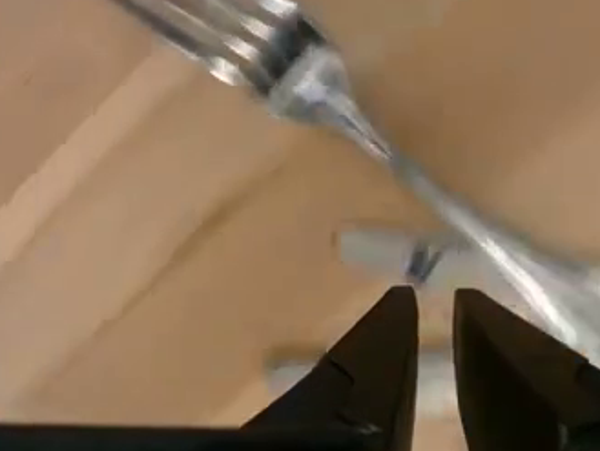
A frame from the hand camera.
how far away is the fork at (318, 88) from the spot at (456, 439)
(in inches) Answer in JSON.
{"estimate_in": 5.3}
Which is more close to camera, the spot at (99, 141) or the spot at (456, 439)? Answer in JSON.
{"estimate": "spot at (99, 141)"}
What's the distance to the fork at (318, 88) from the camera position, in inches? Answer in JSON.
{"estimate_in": 6.5}
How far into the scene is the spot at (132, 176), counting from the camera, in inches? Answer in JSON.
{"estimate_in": 6.9}
